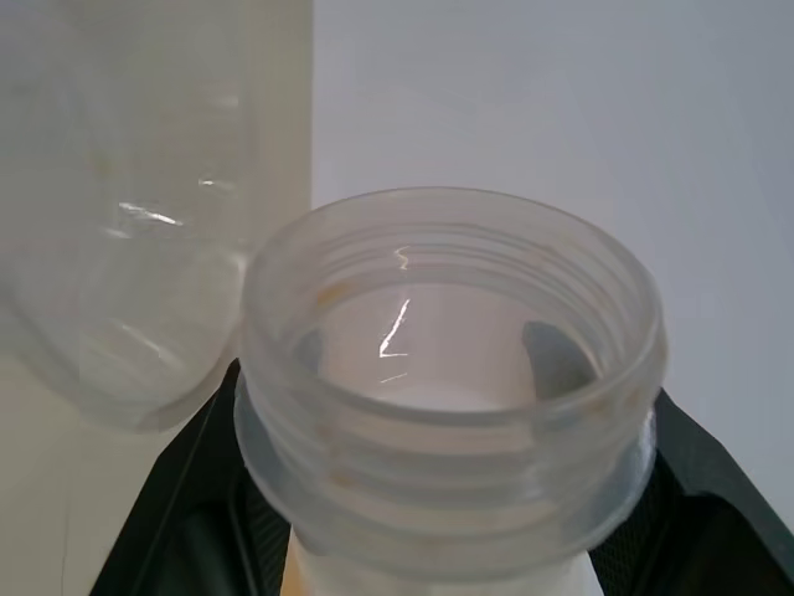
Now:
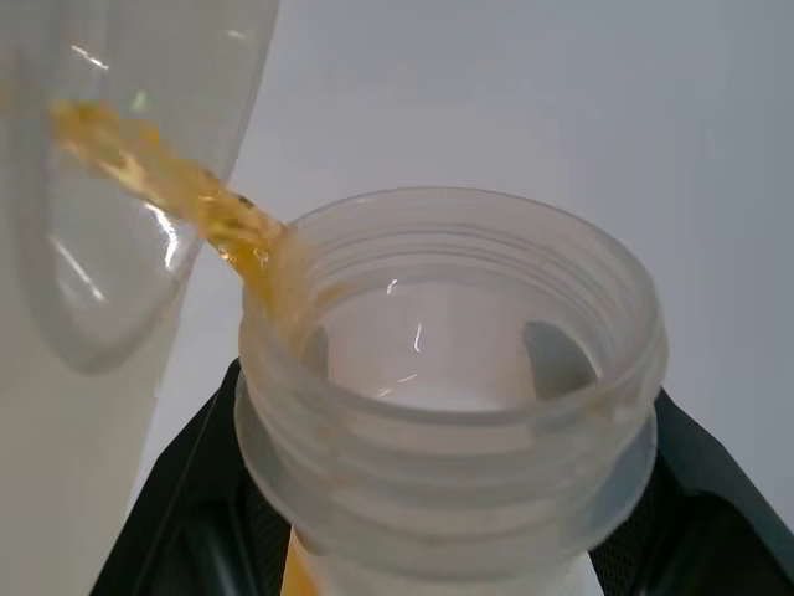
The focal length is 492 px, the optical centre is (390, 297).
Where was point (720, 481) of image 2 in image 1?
on the gripper
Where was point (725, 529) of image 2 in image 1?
on the gripper
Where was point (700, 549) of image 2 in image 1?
on the gripper
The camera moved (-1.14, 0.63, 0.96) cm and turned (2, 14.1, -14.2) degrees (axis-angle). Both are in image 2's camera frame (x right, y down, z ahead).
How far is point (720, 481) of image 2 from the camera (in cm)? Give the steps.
Same point in image 1: it moves with the camera, so can't triangulate
Depth by eye ≈ 6.2 cm
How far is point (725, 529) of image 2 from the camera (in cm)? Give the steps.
Same point in image 1: it moves with the camera, so can't triangulate
Depth by eye ≈ 6.0 cm
